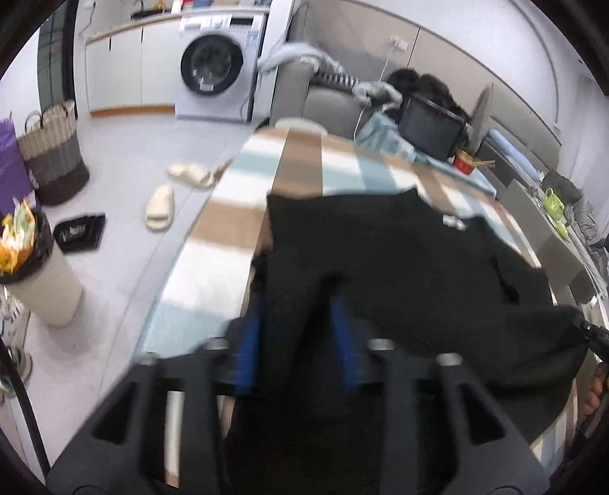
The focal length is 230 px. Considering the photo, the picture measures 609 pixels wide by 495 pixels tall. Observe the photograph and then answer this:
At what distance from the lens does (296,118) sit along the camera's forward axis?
4.051 ft

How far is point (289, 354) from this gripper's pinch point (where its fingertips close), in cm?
3.6

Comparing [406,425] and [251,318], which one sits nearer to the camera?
[406,425]

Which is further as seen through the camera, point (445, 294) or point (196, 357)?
point (445, 294)

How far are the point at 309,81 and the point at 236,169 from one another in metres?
1.200

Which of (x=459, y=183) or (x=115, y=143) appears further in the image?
(x=115, y=143)

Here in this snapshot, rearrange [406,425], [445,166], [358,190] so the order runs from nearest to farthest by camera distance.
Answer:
[406,425] → [358,190] → [445,166]

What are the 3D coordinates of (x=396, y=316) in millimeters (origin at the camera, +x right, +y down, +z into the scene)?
(83, 63, 174)

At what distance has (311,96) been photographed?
3.883 ft

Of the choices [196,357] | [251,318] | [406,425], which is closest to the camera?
[406,425]

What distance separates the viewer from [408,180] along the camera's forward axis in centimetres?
38.6

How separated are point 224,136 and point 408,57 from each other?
5.674 feet

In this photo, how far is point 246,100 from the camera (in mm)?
1385

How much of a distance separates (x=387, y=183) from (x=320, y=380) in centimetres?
32.2

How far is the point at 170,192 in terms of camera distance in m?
0.875

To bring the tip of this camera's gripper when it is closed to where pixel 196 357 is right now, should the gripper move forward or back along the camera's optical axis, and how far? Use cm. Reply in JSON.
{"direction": "back", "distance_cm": 5.9}

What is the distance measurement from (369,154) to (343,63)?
1639 millimetres

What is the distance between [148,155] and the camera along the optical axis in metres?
1.085

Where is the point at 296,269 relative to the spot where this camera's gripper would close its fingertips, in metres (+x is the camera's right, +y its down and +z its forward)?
(0.001, -0.013, 0.051)

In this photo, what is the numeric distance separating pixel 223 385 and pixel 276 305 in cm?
8.8

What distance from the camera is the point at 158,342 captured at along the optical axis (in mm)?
139

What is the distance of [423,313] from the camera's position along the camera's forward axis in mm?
180

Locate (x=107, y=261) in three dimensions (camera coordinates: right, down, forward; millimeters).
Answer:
(-658, 73, 626)

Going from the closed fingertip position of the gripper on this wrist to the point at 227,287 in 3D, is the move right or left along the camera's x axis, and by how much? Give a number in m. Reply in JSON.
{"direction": "left", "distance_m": 0.056}

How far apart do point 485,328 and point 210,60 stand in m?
1.816

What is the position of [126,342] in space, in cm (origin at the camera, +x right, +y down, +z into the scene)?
(-46.8, 28.1, 48.1)

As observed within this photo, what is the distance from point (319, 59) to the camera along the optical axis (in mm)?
1090
